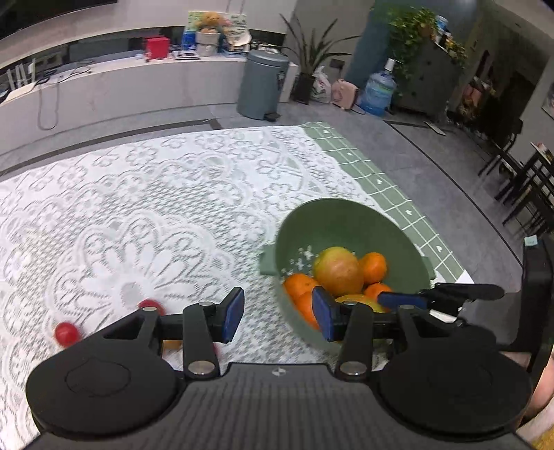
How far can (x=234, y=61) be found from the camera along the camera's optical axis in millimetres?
1272

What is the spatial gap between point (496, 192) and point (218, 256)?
118.73 inches

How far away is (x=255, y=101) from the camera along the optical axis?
1.373m

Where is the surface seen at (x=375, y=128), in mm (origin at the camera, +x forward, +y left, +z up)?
(1868, -787, 827)

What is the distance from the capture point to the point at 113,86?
100.9 centimetres

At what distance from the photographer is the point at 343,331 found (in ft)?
0.327

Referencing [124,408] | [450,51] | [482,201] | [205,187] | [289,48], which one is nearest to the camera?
[124,408]

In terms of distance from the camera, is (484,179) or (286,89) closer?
(286,89)

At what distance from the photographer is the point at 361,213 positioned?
1.087 ft

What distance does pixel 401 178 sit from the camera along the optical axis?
1.444 metres

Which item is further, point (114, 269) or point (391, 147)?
point (391, 147)

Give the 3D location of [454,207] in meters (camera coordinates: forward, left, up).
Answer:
(1.445, -1.183, 0.161)

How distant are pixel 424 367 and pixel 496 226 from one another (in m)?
2.244

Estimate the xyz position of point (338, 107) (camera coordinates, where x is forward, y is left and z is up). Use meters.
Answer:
(1.960, -0.506, 1.046)

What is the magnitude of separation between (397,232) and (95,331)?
388 millimetres

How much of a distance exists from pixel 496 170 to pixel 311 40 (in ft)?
9.351

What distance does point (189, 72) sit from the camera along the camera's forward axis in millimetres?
1204

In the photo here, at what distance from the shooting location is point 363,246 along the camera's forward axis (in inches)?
13.82

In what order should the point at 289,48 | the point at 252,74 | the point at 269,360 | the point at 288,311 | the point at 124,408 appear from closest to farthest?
the point at 124,408 → the point at 288,311 → the point at 269,360 → the point at 252,74 → the point at 289,48

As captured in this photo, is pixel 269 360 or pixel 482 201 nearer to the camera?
pixel 269 360

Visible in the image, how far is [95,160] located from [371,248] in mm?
488

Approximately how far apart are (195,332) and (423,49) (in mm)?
2883

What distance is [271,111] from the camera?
1.462 metres
